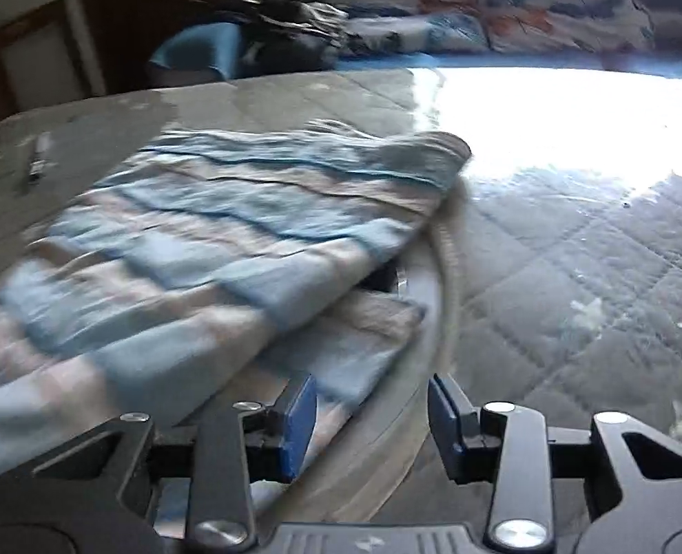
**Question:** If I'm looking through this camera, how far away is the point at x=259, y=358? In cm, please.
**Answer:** approximately 22.1 centimetres

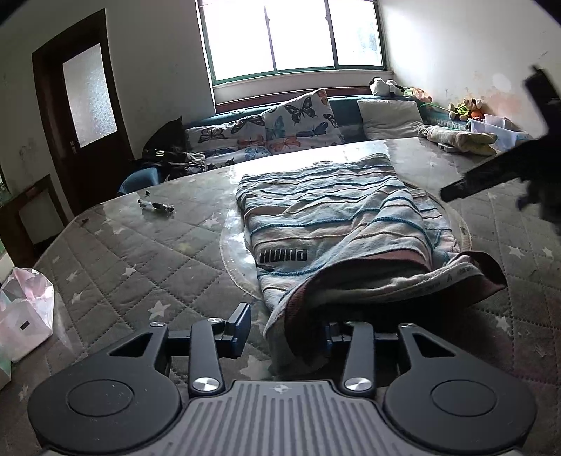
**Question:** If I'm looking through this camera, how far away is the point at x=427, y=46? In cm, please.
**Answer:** approximately 171.7 centimetres

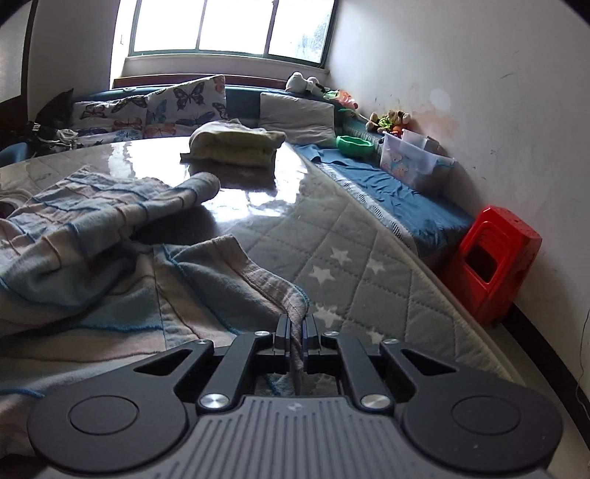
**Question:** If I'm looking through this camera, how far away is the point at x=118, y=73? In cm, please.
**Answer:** approximately 154.2 centimetres

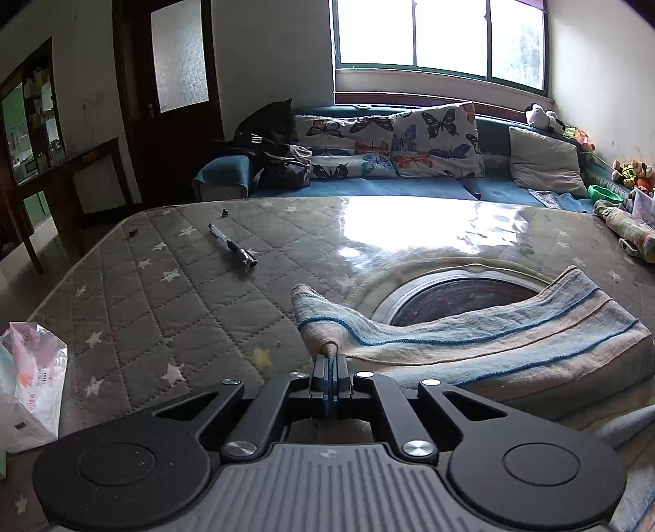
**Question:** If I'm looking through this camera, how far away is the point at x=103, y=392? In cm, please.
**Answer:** approximately 20.0 centimetres

